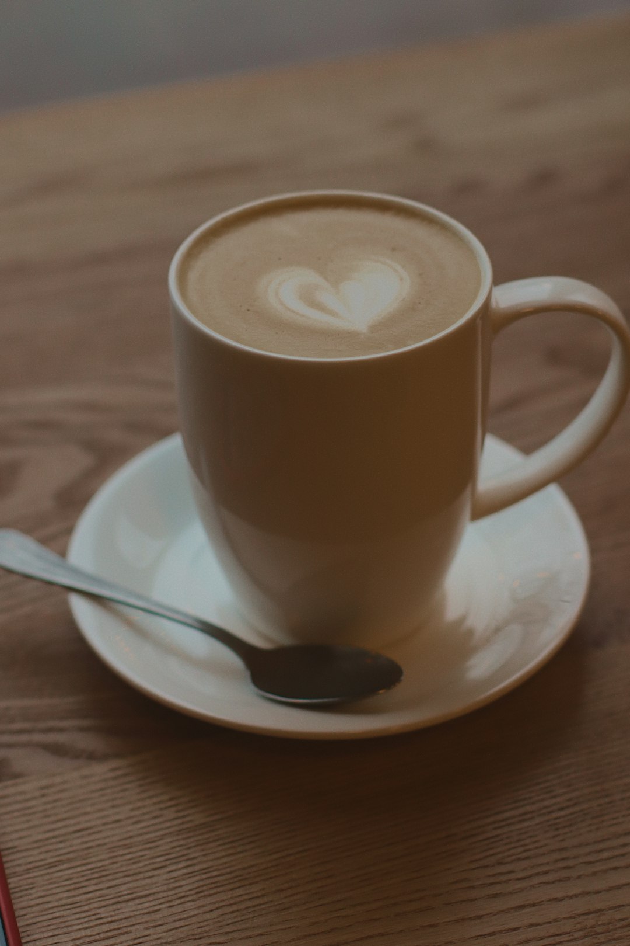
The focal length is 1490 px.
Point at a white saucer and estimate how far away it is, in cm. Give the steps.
Pixel: (438, 662)
Edge pixels: (72, 598), (574, 621)
Apparent span = √((574 - 72)² + (621 - 598)²) = 503 px
Real span ≈ 14.4 cm
Depth = focal length × real span / apparent span = 1490 × 14.4 / 503 = 42.7 cm
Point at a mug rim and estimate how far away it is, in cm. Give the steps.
Pixel: (324, 195)
Edge pixels: (168, 277), (491, 266)
Apparent span = √((491 - 168)² + (277 - 266)²) = 323 px
Real span ≈ 8.9 cm
Depth = focal length × real span / apparent span = 1490 × 8.9 / 323 = 41.1 cm
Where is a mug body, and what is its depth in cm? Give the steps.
Pixel: (335, 468)
Edge pixels: (324, 639), (347, 192)
Apparent span = √((347 - 324)² + (639 - 192)²) = 448 px
Real span ≈ 11.6 cm
Depth = focal length × real span / apparent span = 1490 × 11.6 / 448 = 38.6 cm
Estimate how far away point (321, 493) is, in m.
0.38
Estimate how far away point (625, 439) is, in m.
0.49
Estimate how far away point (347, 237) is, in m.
0.42
